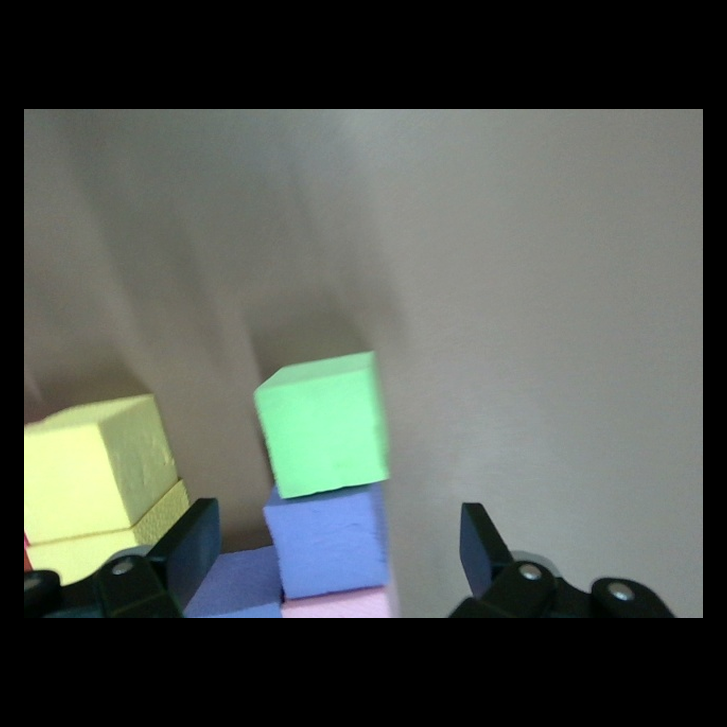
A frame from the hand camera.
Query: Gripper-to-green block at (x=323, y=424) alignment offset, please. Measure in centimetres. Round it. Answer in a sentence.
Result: The alignment correction needed for the green block at (x=323, y=424) in the gripper frame is 1 cm to the left and 3 cm up.
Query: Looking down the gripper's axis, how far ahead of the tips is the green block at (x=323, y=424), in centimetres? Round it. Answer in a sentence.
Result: The gripper's remaining advance to be level with the green block at (x=323, y=424) is 4 cm.
